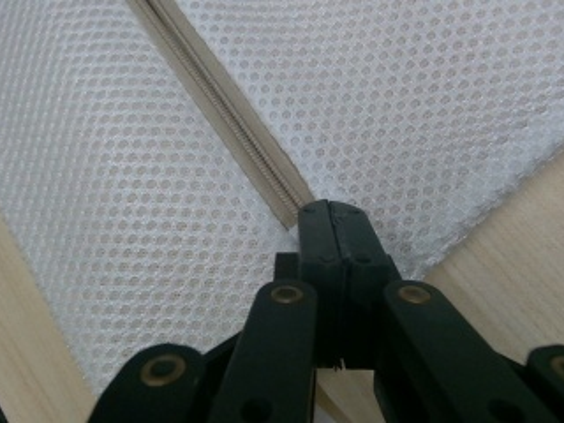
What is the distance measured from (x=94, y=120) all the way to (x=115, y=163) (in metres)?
0.018

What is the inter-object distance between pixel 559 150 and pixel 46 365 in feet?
0.556

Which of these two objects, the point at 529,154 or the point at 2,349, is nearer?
the point at 529,154

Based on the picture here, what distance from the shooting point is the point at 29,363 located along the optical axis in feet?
0.417

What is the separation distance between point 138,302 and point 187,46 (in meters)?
0.085

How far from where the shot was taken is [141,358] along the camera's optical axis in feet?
0.194

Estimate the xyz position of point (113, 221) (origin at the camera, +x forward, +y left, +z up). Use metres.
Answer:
(0.125, 0.054, -0.003)

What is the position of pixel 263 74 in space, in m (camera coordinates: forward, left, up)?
(0.123, 0.006, 0.044)

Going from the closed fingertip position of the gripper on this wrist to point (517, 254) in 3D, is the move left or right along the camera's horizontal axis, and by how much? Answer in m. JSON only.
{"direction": "right", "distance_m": 0.052}

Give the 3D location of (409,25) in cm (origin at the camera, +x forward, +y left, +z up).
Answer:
(11.5, -3.9, 5.7)

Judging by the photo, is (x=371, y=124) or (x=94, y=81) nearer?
(x=371, y=124)

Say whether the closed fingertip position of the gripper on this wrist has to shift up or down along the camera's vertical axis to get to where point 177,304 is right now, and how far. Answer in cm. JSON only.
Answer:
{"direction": "down", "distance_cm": 2.1}

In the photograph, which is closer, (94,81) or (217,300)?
(217,300)

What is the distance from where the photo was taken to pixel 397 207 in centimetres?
10.5

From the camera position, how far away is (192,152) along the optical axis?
12.3 cm

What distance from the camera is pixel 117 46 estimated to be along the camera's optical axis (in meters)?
0.135

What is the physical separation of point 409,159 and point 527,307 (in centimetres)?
5.1

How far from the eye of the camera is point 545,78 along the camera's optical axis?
0.105m

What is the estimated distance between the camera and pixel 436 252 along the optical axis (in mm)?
106

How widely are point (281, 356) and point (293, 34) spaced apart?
103 millimetres

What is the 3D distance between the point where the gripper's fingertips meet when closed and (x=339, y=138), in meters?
0.029

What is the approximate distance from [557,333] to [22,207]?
0.171 meters

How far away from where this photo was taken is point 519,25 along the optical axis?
0.109 metres

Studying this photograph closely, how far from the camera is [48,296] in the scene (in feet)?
0.423

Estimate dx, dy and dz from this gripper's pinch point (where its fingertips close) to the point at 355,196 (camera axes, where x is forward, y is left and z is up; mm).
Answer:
(-8, -7, 11)
